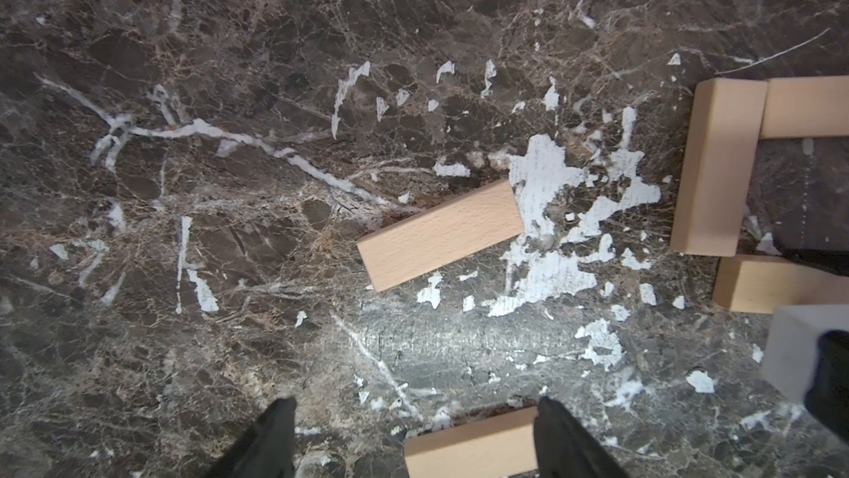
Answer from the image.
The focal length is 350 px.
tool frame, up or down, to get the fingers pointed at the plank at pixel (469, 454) down
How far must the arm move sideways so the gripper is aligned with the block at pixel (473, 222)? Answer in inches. right by 1.2
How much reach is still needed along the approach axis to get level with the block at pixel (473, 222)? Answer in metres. 0.107
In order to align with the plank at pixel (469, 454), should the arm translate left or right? right
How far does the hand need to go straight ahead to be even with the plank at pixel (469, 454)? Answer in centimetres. 6.7
